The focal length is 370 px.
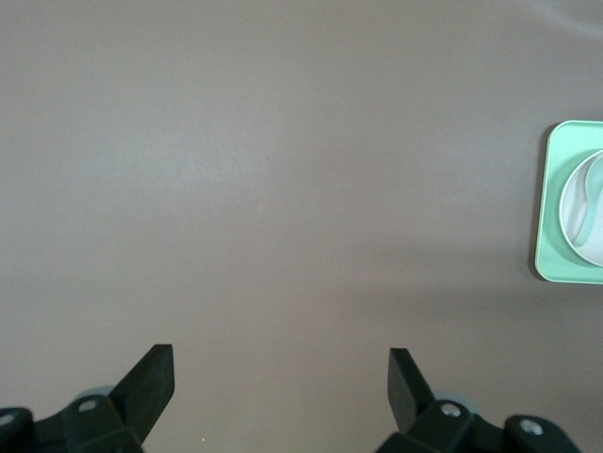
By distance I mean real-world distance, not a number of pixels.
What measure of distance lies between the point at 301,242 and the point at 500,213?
0.340m

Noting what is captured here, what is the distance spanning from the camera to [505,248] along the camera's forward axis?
61.6 centimetres

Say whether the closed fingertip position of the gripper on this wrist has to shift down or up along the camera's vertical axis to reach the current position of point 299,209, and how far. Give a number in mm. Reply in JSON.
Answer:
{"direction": "up", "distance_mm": 97}

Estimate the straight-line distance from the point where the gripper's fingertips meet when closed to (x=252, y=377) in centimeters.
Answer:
52.1

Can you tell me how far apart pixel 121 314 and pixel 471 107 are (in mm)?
692

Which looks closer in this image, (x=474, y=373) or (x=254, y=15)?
(x=254, y=15)

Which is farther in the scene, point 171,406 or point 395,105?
point 171,406

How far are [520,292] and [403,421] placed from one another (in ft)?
1.969

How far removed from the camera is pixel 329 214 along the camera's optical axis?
24.23 inches

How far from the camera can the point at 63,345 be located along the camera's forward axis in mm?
639

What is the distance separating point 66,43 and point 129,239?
1.106 feet

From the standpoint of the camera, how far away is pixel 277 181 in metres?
0.612

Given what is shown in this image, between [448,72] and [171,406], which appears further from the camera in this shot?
[171,406]

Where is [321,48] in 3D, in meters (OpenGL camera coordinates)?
(0.028, 0.297, -0.594)

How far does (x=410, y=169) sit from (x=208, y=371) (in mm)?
492

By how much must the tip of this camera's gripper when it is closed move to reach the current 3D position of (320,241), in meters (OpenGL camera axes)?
(0.038, 0.044, -0.455)

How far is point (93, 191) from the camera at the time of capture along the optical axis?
2.024 ft

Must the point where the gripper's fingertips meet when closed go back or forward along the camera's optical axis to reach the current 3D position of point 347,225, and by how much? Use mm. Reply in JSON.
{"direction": "forward", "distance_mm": 452}

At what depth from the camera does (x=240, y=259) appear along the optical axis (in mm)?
623

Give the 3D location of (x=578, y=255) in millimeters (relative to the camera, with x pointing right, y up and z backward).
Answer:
(453, -41, -597)

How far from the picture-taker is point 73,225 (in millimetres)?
622

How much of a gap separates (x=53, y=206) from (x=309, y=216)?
43.9cm

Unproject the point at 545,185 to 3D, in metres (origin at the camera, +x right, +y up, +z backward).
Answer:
(0.401, 0.075, -0.601)

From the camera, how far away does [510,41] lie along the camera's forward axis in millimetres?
589

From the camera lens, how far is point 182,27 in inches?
23.38
